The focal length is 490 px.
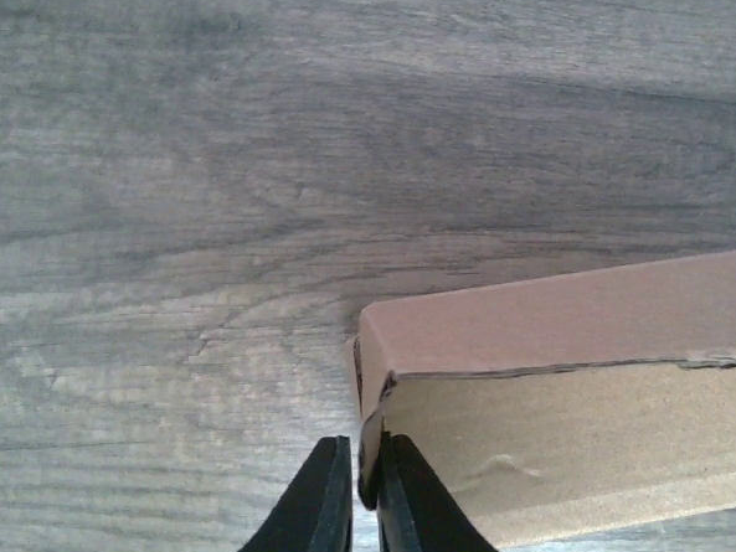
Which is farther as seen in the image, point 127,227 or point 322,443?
point 127,227

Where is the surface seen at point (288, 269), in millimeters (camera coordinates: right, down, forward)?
(-33, -2, 201)

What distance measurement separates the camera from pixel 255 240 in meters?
0.202

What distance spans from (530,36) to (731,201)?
11.4cm

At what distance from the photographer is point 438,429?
4.26 inches

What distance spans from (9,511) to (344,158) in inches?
7.73

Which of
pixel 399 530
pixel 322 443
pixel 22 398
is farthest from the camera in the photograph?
pixel 22 398

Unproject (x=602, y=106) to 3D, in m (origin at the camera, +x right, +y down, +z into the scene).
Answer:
(0.103, -0.074, 0.214)

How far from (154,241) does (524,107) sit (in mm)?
167

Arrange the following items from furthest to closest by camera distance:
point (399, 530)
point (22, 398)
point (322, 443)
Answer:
point (22, 398) > point (322, 443) > point (399, 530)

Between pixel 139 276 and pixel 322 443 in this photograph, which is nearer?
pixel 322 443

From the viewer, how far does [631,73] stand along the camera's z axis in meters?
0.216

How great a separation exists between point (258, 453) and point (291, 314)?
0.190ft

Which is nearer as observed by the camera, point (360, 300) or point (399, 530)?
point (399, 530)

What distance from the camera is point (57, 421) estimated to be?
0.628ft

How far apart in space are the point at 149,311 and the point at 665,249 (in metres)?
0.220

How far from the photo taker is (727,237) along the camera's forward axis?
0.696 feet

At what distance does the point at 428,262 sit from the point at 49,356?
160 millimetres

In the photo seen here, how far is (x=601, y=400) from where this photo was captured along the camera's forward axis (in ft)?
0.367

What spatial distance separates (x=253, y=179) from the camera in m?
0.203

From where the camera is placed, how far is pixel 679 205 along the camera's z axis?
0.696ft

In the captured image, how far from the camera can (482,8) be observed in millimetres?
215

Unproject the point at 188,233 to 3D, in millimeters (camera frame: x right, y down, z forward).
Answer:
(-74, -17, 200)
